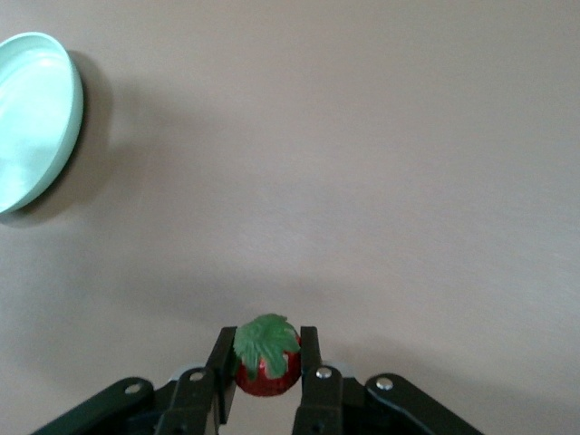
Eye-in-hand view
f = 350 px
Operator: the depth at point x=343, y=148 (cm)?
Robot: Roughly 24.9 centimeters from the viewpoint.
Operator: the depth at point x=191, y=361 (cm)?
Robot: Roughly 25.7 centimeters from the viewpoint.
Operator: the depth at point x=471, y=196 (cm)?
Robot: Roughly 21.5 centimeters from the viewpoint.
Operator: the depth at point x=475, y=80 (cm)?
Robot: Roughly 22.7 centimeters from the viewpoint.
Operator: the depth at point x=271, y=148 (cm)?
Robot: Roughly 26.8 centimeters from the viewpoint.
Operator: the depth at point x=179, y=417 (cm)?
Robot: Roughly 9.0 centimeters from the viewpoint.
